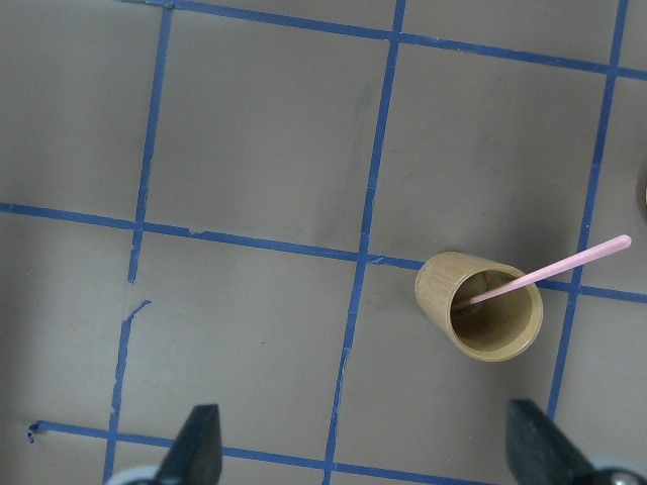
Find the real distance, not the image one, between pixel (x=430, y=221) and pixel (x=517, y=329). Approximately 15.1 cm.
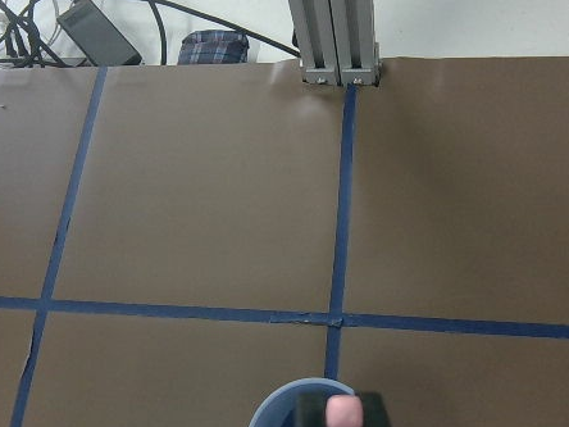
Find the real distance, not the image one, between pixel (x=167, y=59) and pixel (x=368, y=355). Approximately 40.5 cm.
